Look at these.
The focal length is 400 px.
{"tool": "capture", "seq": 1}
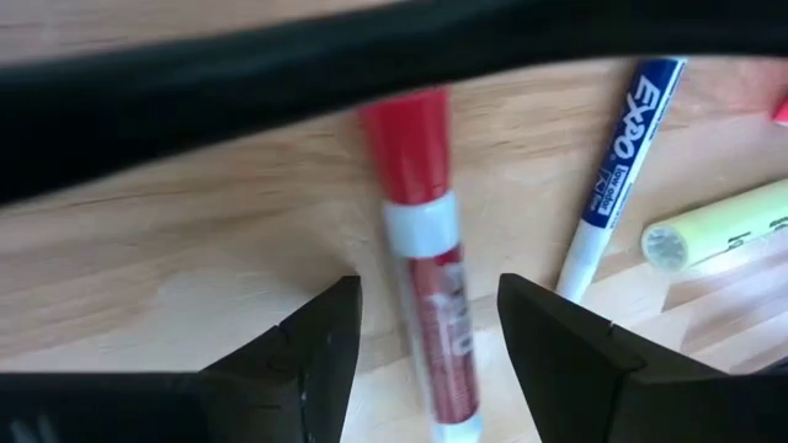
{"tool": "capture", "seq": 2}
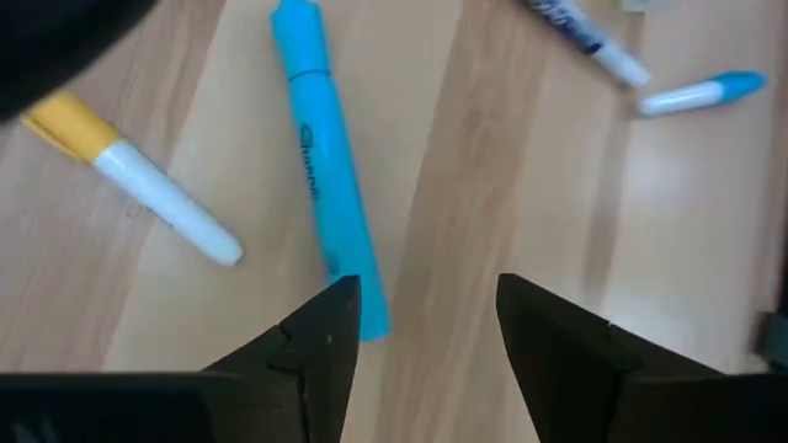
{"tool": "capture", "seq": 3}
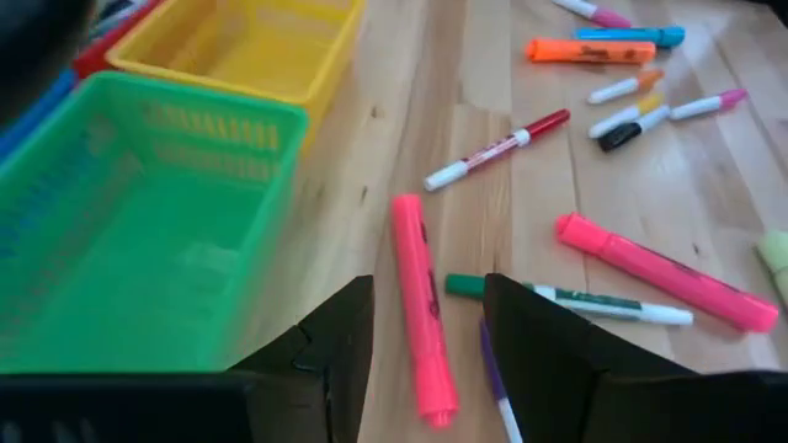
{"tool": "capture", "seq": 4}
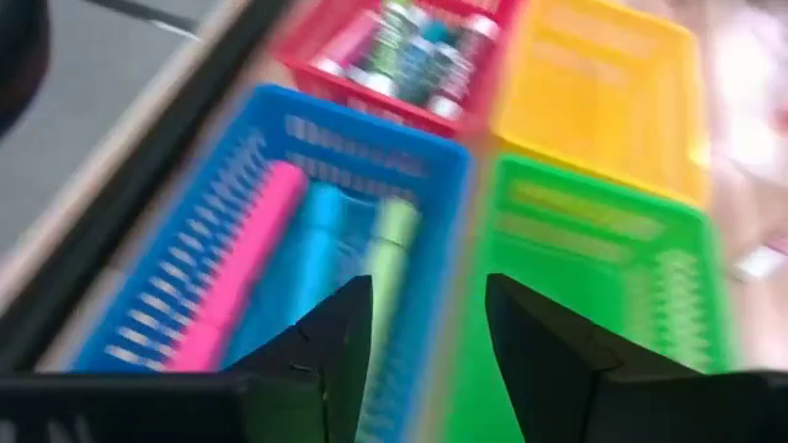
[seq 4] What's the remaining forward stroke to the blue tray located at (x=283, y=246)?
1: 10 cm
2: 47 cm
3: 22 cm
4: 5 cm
1
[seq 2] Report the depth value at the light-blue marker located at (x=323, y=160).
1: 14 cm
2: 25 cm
1
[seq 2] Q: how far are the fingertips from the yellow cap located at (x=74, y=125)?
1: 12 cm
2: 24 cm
1
